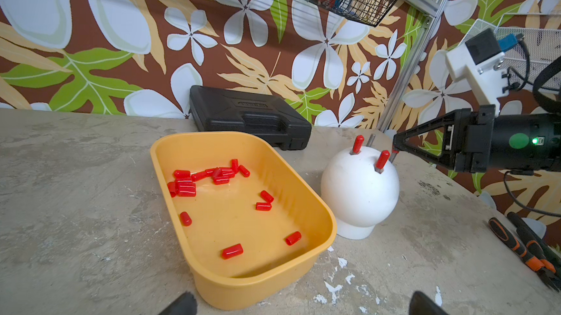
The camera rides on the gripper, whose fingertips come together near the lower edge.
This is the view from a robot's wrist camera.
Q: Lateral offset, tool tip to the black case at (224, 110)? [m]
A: left by 0.156 metres
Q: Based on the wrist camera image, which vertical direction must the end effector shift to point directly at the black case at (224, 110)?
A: up
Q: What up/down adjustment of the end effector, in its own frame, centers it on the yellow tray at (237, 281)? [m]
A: down by 0.052 metres
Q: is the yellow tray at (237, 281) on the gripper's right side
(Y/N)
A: N
